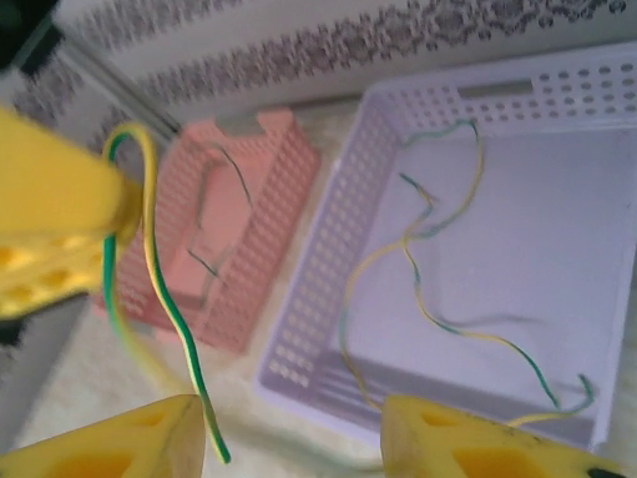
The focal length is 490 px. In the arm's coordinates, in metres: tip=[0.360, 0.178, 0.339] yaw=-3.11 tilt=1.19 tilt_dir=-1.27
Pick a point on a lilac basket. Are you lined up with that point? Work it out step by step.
Lilac basket: at (532, 268)
Where the gripper would land, going straight down: below the picture
Error right in the picture ≈ 0.033 m
Error up in the picture ≈ 0.197 m
Picture right, in the arm's axes = (cos(yaw), sin(yaw)) = (cos(-3.11), sin(-3.11)) = (-1.000, -0.032)
Picture up, in the arm's axes = (-sin(yaw), cos(yaw)) = (0.032, -1.000)
Move = error right × picture right + error up × picture up = 0.033 × (-1.000, -0.032) + 0.197 × (0.032, -1.000) = (-0.027, -0.198) m
Target = tip + move = (0.360, 0.178) + (-0.027, -0.198) = (0.333, -0.020) m
Distance to move = √((-0.027)² + (-0.198)²) = 0.200 m
Lined up (within 0.02 m)? 0.200 ≥ 0.02, so no
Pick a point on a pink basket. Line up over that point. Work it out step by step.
Pink basket: at (242, 275)
Where the gripper would land, going straight down: below the picture
Error right in the picture ≈ -0.237 m
Error up in the picture ≈ 0.261 m
Picture right, in the arm's axes = (cos(yaw), sin(yaw)) = (cos(-3.11), sin(-3.11)) = (-1.000, -0.032)
Picture up, in the arm's axes = (-sin(yaw), cos(yaw)) = (0.032, -1.000)
Move = error right × picture right + error up × picture up = -0.237 × (-1.000, -0.032) + 0.261 × (0.032, -1.000) = (0.245, -0.253) m
Target = tip + move = (0.360, 0.178) + (0.245, -0.253) = (0.605, -0.075) m
Distance to move = √(0.245² + (-0.253)²) = 0.352 m
Lined up already (within 0.02 m)? 0.352 ≥ 0.02, so no
